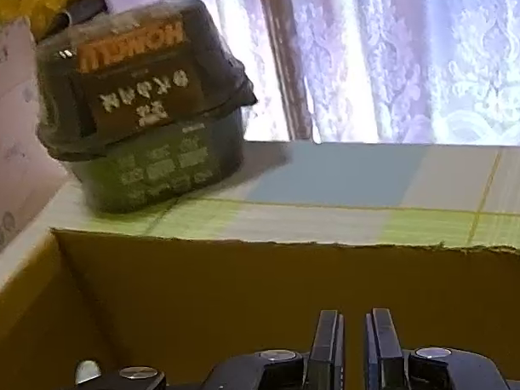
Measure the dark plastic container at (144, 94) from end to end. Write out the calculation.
Physical size ≈ 19.8 cm
Endpoints: (112, 15), (175, 195)
Apparent size = √((175 - 112)² + (195 - 15)²) = 191 px
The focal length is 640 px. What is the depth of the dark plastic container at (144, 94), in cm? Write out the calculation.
Distance from the camera = focal length × physical size / apparent size = 640 × 19.8 / 191 = 66.3 cm
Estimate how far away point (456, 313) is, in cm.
33.6
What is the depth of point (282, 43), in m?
1.478
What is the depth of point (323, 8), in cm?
139.7
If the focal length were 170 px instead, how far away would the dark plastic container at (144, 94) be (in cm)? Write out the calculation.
Distance from the camera = focal length × physical size / apparent size = 170 × 19.8 / 191 = 17.6 cm
